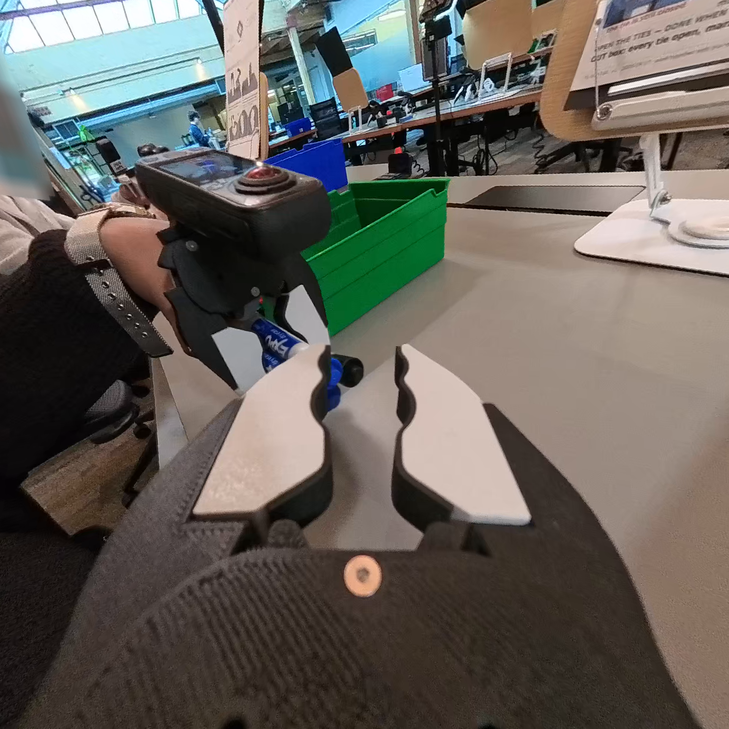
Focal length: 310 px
Q: Is the spot at pixel column 409, row 461 farther from the camera than the grey table at pixel column 552, row 355, or is it the other way around?
A: the grey table at pixel column 552, row 355
B: the spot at pixel column 409, row 461
A: A
Q: I want to know how far the stacked green bins at pixel column 378, row 252 is from the grey table at pixel column 552, row 355.
A: 4.0 in
B: 8.4 in
A: B
Q: What is the depth value of the stacked green bins at pixel column 378, row 252?
A: 29.9 in
B: 14.2 in
C: 6.7 in
A: B
Q: How far into the scene is the spot at pixel column 182, row 95, counting from the camera?
A: 194.2 in
B: 396.8 in
C: 810.8 in
A: A
Q: Length of the straight line joining the spot at pixel column 172, row 379 and the spot at pixel column 73, row 559?
A: 53.9 in
B: 16.4 in
C: 29.7 in
D: 9.0 in
A: D
